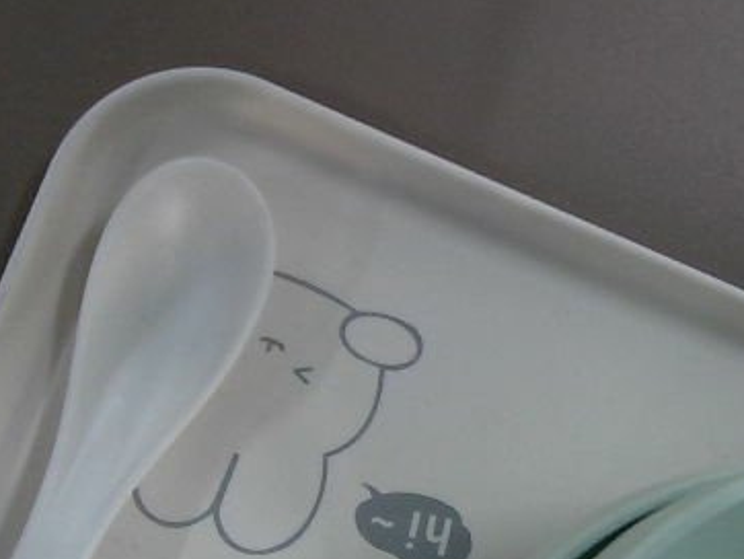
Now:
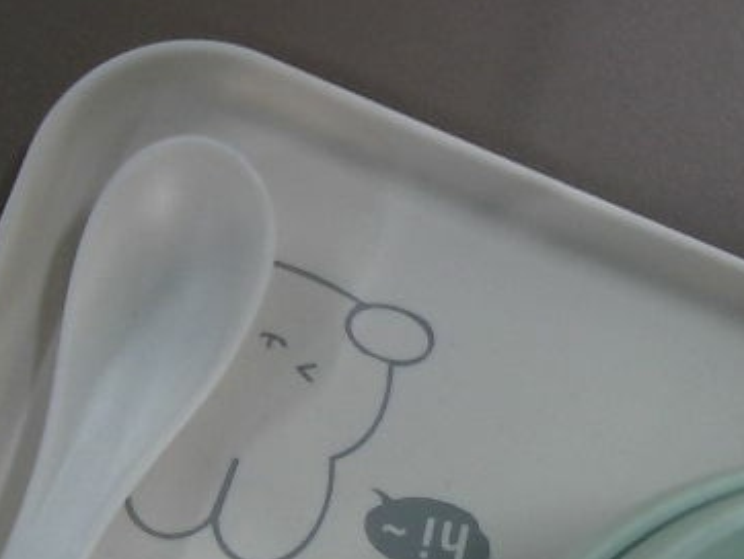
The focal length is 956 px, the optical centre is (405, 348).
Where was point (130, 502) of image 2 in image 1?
[138, 492]
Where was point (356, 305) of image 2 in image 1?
[350, 313]
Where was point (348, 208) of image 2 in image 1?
[344, 223]
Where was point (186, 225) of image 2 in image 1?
[193, 238]
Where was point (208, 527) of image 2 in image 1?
[210, 516]
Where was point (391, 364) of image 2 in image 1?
[382, 369]
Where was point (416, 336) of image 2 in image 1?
[405, 342]
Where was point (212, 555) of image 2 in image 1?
[213, 543]
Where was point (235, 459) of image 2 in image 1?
[235, 454]
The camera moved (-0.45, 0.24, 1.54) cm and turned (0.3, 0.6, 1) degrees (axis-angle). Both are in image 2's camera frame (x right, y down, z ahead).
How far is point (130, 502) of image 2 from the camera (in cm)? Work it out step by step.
Same point in image 1: (138, 492)
Lens distortion: small
With the camera's turn undone = (138, 492) rotated by (-0.3, -0.6, -1) degrees = (130, 502)
Parallax in x = 130 - 130 = 0 px, too small to triangulate
Estimated depth ≈ 19.9 cm
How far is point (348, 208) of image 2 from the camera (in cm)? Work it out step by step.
Same point in image 1: (344, 223)
Lens distortion: small
With the camera's turn undone = (344, 223) rotated by (-0.3, -0.6, -1) degrees = (332, 229)
Parallax in y = 229 - 208 = 21 px
Pixels from centre = 229 - 348 = -119 px
Depth = (focal length × move down - pixels from centre × move ahead) / parallax = (956 × 0.24 - (-119) × 1.54) / 21 = (229.44 - (-183.26)) / 21 = 412.7 / 21 = 19.7 cm
